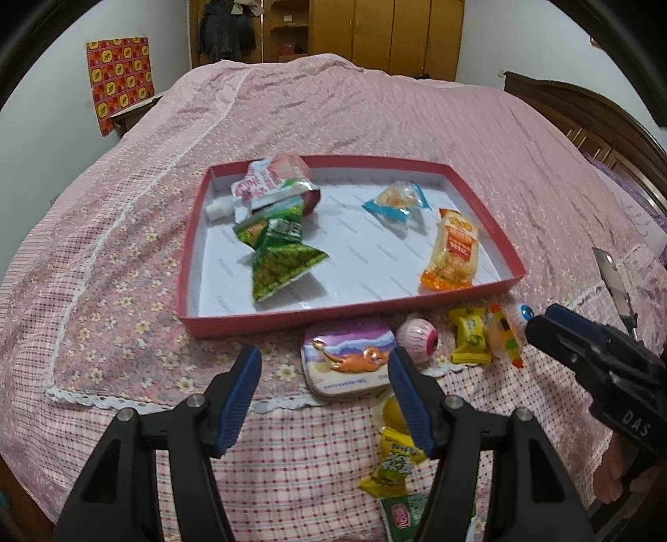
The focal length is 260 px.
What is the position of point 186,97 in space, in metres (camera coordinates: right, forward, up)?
(-0.434, 0.558, 0.592)

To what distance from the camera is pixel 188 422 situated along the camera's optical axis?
0.204 ft

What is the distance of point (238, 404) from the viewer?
0.270 feet

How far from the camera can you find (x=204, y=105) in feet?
1.862

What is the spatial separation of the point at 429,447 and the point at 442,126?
76.8 centimetres

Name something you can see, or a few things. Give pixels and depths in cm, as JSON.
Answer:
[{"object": "tin", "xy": [347, 360], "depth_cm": 14.5}, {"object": "pink pouch", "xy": [266, 185], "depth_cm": 20.7}, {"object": "red tray", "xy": [487, 224], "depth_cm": 22.3}, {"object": "long orange bag", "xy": [454, 250], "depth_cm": 19.3}, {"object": "blue-edged snack", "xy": [396, 201], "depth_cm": 22.0}]

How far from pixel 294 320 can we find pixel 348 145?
1.153 feet

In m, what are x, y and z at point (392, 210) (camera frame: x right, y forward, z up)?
(0.063, 0.220, 0.067)

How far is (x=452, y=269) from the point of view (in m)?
0.189

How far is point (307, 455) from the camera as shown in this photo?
0.122 meters

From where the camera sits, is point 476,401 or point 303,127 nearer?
point 476,401

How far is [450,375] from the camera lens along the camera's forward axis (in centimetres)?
15.6

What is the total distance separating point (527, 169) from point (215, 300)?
0.760 metres

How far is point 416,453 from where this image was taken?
115 mm

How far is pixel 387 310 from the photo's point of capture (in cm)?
16.2

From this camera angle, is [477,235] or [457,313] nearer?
[457,313]

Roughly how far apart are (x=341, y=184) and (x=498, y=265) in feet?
0.612

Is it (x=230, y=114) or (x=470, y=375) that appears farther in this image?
(x=230, y=114)
